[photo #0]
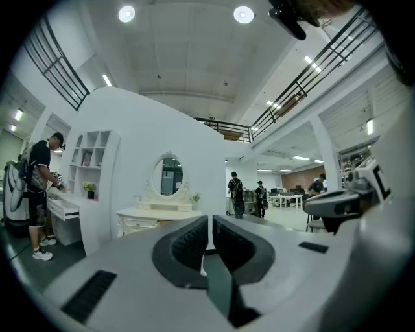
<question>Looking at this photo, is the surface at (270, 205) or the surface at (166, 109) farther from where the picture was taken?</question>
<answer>The surface at (270, 205).</answer>
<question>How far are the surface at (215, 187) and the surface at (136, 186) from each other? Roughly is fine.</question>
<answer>Approximately 119 cm.</answer>
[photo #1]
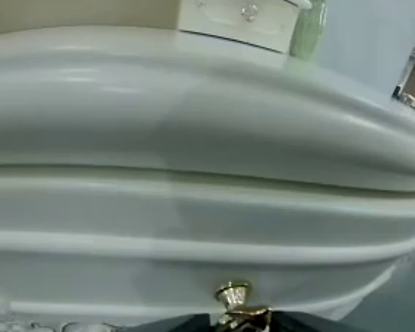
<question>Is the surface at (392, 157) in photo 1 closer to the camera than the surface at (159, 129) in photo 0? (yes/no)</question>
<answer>Yes.</answer>
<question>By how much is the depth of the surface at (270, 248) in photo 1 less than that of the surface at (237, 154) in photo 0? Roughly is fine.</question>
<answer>357 cm.</answer>
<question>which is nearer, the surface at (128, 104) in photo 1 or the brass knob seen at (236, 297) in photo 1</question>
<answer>The surface at (128, 104) in photo 1.</answer>
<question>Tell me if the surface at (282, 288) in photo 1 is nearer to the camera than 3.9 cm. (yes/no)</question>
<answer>No.</answer>
